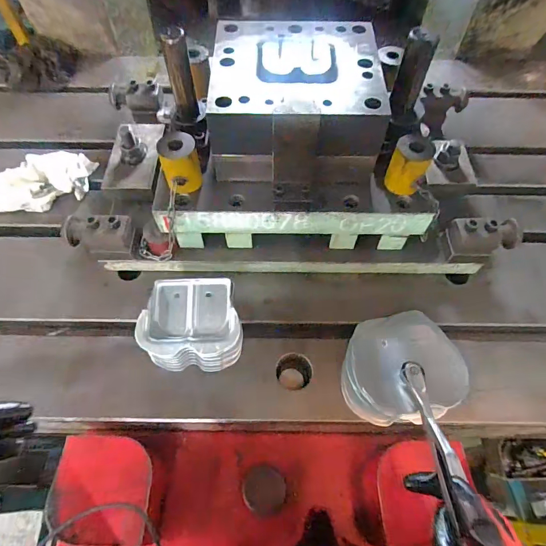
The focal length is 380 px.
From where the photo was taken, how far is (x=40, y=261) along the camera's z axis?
60.7 centimetres

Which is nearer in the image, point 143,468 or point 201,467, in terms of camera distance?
point 143,468

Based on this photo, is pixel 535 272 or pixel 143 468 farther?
pixel 535 272

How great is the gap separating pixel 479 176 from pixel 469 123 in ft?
0.370

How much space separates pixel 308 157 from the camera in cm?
47.2

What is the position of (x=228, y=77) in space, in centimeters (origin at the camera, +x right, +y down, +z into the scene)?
(-5.7, -24.7, 47.4)

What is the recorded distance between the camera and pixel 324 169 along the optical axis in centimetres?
48.5

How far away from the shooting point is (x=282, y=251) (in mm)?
587

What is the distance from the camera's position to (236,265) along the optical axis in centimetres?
59.6

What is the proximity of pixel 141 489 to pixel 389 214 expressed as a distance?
1.586 feet

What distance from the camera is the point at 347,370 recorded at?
522mm

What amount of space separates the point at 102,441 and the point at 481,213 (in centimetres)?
69.3

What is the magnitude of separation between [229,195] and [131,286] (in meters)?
0.228

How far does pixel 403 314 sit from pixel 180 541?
0.443 metres

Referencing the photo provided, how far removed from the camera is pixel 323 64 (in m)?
0.483

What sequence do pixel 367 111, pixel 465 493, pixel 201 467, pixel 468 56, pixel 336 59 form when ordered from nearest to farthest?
pixel 465 493, pixel 367 111, pixel 336 59, pixel 201 467, pixel 468 56

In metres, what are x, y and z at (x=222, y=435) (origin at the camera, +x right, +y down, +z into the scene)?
(-0.076, 0.248, 0.571)

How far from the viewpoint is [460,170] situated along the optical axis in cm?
61.7

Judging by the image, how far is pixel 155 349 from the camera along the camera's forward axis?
446mm

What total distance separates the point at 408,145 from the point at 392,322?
241 mm

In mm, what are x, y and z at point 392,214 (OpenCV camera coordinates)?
(168, -81, 526)

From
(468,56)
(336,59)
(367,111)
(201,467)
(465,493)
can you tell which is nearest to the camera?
(465,493)

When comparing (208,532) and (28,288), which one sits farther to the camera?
(28,288)
